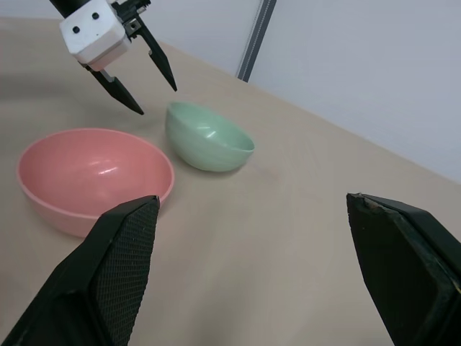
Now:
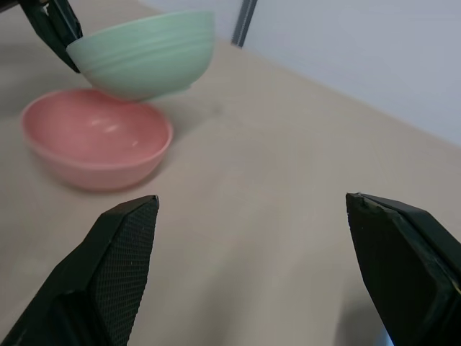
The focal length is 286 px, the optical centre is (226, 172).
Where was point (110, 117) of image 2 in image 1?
[111, 157]
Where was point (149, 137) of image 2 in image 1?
[151, 179]
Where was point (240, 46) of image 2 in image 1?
[245, 81]
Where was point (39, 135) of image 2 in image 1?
[35, 179]
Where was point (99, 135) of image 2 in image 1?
[98, 177]
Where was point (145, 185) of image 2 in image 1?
hidden
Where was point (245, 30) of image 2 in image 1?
[251, 65]
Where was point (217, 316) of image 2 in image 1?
out of view
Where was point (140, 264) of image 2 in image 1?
on the gripper
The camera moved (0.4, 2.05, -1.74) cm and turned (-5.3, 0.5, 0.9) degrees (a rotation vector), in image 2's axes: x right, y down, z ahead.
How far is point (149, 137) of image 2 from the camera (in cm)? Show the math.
Match in image 1: (151, 179)
Lens distortion: small
Corrected for the turn = (151, 179) rotated by (5.3, -0.5, -0.9) degrees = (148, 154)
Shift in y = 154 − 137 = 17 px
Pixels from centre = 154 − 172 = -18 px
Depth = (focal length × move down − pixels from centre × move ahead) ÷ shift = (286 × 2.05 − (-18) × (-1.74)) ÷ 17 = (586.3 − 31.32) ÷ 17 = 554.98 ÷ 17 = 32.6 cm
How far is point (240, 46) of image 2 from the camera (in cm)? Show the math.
Match in image 1: (245, 81)
Lens distortion: small
Corrected for the turn = (245, 81) rotated by (5.3, -0.5, -0.9) degrees = (241, 51)
Shift in y = 51 − 46 = 5 px, too small to triangulate
Depth ≈ 86.6 cm
